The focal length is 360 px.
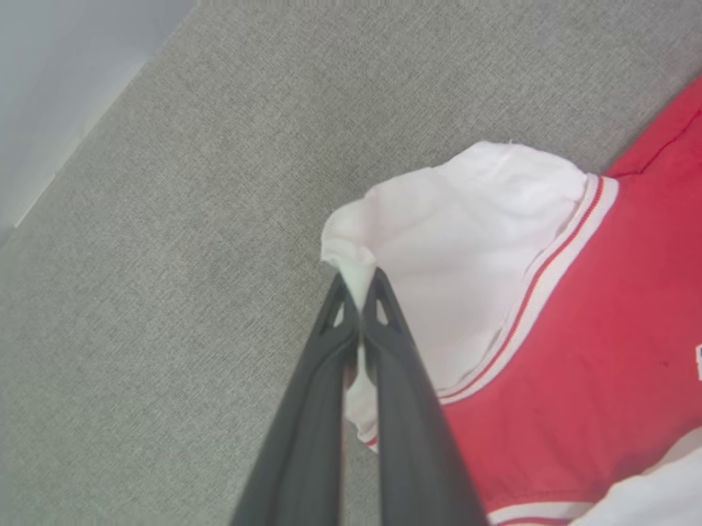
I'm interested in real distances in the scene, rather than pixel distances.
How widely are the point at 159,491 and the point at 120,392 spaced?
0.202 ft

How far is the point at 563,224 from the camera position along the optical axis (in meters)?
0.167

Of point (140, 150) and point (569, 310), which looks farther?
point (140, 150)

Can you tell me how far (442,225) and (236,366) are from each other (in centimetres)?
13.4

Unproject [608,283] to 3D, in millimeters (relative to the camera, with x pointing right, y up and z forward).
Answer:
(130, -11, 169)

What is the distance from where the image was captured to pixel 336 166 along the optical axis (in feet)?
0.612

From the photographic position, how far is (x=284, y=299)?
0.637 ft

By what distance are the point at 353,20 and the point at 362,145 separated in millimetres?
69

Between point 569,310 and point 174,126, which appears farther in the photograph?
point 174,126

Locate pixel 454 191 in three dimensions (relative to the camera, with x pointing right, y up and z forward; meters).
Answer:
(0.051, 0.035, 0.171)

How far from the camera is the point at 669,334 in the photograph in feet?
0.552

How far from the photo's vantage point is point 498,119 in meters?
0.172

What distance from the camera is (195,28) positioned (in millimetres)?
204

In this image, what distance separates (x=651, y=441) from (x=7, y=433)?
1.252ft

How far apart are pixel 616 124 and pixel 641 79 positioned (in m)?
0.026

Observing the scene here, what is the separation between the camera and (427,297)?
0.570 ft

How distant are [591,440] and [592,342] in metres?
0.053

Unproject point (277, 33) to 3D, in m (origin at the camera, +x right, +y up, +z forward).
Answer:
(-0.041, 0.127, 0.193)

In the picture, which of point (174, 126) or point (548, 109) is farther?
point (174, 126)

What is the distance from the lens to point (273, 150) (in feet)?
0.633

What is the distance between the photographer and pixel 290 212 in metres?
0.192
